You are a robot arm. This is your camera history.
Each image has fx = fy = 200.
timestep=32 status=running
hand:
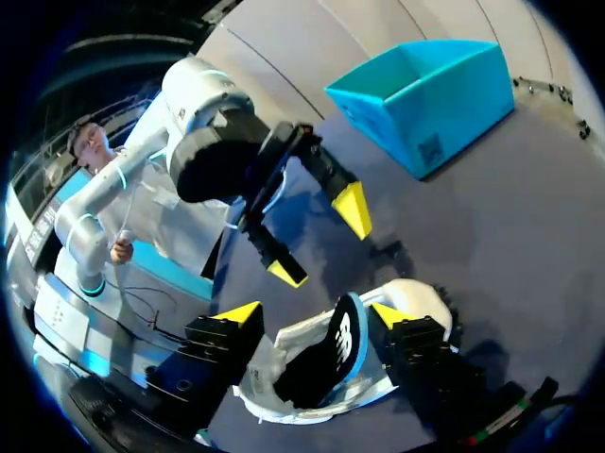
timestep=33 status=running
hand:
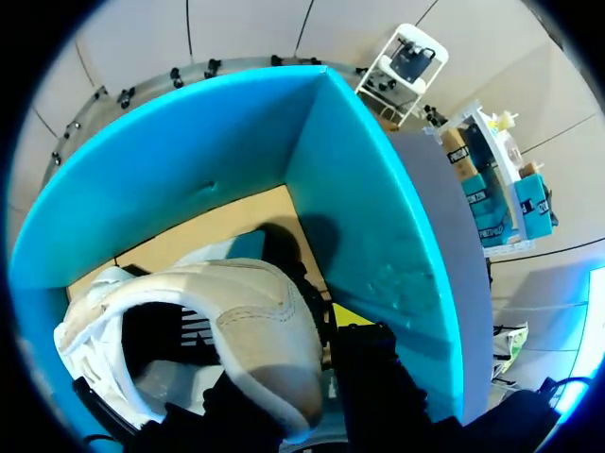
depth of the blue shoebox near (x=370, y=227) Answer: ~94 mm
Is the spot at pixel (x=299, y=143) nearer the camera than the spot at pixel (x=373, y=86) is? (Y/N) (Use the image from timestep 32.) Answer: Y
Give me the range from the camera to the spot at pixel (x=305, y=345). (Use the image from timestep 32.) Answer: ~154 mm
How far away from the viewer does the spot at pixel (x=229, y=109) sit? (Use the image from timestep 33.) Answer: ~73 mm
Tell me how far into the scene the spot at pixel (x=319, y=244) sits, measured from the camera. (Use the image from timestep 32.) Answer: ~357 mm
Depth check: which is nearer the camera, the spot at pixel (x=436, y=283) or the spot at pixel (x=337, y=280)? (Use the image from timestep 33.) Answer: the spot at pixel (x=436, y=283)
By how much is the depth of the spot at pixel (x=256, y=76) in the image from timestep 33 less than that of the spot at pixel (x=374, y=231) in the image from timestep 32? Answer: 231 mm
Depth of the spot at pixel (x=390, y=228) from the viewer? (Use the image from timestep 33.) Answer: ~80 mm
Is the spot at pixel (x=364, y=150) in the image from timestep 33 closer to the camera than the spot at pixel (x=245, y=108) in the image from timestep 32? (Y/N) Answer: Y
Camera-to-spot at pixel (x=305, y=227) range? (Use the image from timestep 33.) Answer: ~187 mm
